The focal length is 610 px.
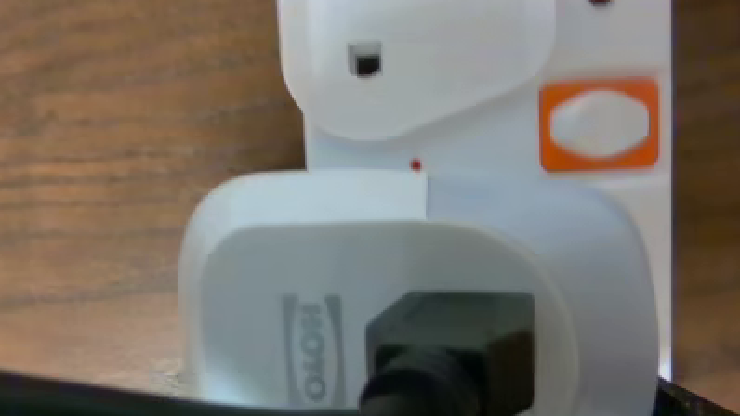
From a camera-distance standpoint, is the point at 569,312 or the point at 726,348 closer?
the point at 569,312

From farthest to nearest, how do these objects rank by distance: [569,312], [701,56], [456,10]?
[701,56], [456,10], [569,312]

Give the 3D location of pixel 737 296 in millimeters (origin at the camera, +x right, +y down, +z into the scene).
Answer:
(74, 18, 132)

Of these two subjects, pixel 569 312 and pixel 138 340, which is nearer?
pixel 569 312

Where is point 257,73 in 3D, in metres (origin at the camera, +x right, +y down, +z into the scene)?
(-0.027, -0.032, 0.143)

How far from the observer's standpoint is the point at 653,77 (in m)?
0.113

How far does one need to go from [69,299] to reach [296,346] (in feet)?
0.331

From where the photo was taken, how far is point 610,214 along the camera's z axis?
0.281ft

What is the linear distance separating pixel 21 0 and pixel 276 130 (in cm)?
7.9

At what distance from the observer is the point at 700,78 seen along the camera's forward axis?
0.131 m

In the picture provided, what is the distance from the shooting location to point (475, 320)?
6.2cm

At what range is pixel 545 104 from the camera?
4.33 inches

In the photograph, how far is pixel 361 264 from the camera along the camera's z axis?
0.272 ft

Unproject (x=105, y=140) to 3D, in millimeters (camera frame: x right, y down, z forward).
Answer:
(-69, -18, 150)

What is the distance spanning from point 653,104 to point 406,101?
0.141ft

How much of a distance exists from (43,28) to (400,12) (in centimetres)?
10.1

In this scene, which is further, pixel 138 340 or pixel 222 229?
pixel 138 340

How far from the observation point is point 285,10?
0.111 m

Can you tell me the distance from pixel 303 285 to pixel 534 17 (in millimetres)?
60

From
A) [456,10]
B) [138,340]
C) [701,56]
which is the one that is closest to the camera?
[456,10]

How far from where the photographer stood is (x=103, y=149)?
0.151 m

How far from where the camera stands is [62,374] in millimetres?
158
